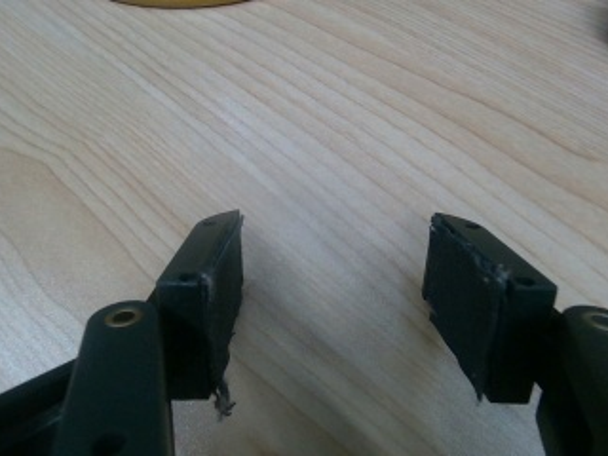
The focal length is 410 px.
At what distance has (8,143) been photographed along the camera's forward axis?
0.130 m

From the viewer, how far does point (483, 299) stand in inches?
2.86

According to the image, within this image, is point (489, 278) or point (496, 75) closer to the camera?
point (489, 278)

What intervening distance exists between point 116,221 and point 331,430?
0.081 meters

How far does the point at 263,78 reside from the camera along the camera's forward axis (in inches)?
5.76

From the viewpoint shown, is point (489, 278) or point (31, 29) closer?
point (489, 278)

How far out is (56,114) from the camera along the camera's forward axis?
136 millimetres

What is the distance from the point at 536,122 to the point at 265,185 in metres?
0.094

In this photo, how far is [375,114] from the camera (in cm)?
13.9

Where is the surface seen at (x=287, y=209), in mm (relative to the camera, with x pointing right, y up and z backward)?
(-5, 5, -121)

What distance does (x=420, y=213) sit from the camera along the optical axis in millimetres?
122

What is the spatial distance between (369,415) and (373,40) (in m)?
0.130

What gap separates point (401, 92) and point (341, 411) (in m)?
0.105

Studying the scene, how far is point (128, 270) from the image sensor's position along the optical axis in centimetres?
11.1

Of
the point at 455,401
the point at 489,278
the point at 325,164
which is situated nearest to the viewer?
the point at 489,278

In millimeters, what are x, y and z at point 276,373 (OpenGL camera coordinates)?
(-7, -35, -100)

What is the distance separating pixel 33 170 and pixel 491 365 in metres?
0.135

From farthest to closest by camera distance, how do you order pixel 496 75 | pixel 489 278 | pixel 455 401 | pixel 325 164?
1. pixel 496 75
2. pixel 325 164
3. pixel 455 401
4. pixel 489 278

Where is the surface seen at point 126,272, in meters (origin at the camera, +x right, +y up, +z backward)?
(-0.048, -0.012, -0.111)

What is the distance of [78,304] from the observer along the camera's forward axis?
0.348 ft

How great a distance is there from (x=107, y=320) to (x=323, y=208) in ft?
0.235

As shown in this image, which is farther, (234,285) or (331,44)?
(331,44)

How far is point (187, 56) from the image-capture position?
0.151m
